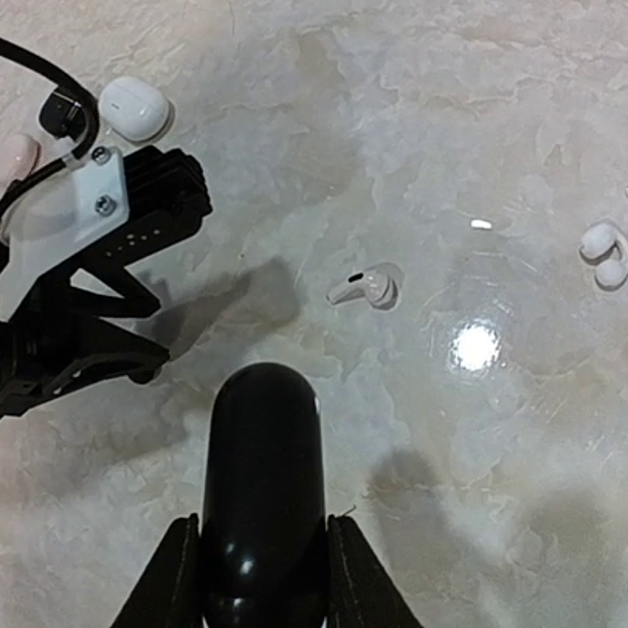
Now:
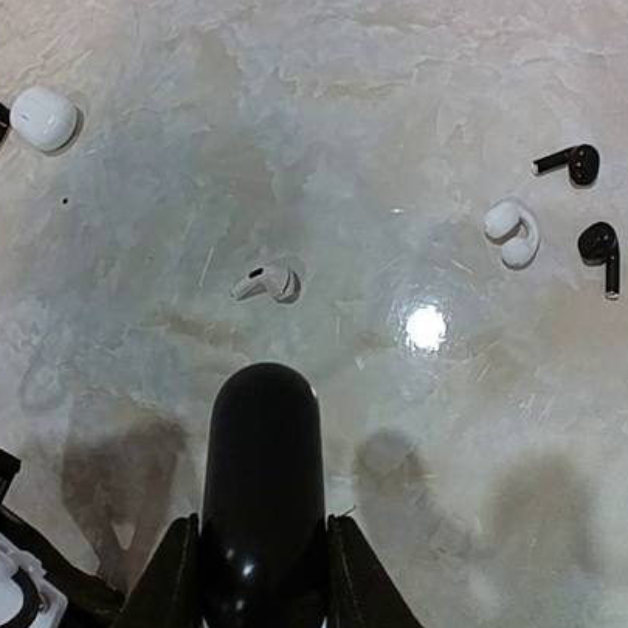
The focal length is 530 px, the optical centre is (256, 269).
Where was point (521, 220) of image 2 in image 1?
[616, 243]
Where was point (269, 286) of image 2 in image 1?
[367, 291]
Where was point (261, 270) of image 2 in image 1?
[360, 275]
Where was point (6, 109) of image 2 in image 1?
[93, 97]
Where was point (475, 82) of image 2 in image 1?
[573, 104]
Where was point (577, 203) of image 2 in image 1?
out of view
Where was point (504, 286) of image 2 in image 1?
[596, 306]
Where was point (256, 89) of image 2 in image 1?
[357, 94]
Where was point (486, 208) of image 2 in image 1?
[582, 229]
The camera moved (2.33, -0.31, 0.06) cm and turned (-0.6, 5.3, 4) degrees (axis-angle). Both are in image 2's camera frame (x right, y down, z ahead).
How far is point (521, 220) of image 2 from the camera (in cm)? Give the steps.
Match in image 1: (616, 243)
Lens distortion: too large to triangulate
Depth by eye ≈ 21.0 cm
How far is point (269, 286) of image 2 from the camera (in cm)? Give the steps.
Match in image 1: (367, 291)
Lens distortion: small
Corrected for the turn = (367, 291) rotated by (0.6, -5.3, -4) degrees = (318, 279)
Disparity in x = 318 - 269 = 49 px
Pixels from centre = 318 - 256 = 62 px
Depth = (focal length · move right - pixels from centre · move ahead) / disparity = (530 · 2.33 - 62 · 0.06) / 49 = (1234.9 - 3.72) / 49 = 1231.18 / 49 = 25.1 cm
